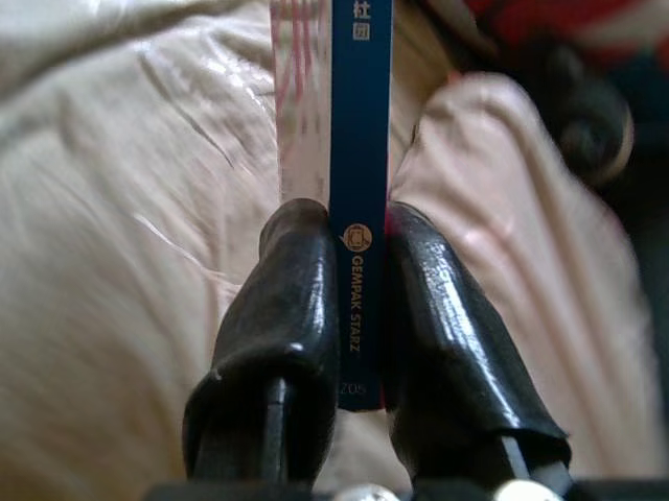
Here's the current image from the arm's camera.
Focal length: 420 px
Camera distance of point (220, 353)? I'd say 67 mm.
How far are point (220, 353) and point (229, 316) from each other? Somewhere around 7 mm.
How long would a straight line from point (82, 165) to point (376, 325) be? approx 195 mm
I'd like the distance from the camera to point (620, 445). I'd estimate 318 mm.
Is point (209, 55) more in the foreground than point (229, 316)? nope
